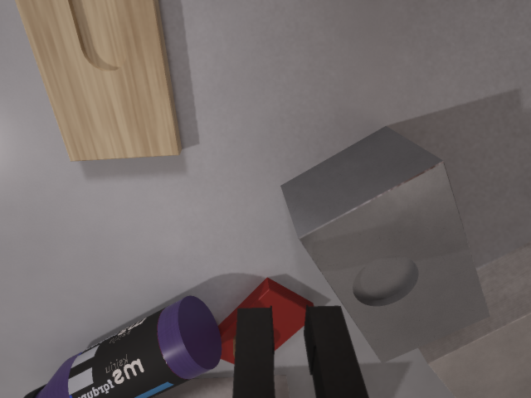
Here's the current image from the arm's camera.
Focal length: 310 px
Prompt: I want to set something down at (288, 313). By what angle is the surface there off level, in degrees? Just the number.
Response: 0

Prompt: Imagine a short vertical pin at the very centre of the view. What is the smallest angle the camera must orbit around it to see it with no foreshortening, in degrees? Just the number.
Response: 61

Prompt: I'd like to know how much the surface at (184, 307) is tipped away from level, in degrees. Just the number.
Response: 89

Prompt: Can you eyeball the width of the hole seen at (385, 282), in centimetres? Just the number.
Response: 3

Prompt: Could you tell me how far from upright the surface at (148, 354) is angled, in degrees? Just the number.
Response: 43

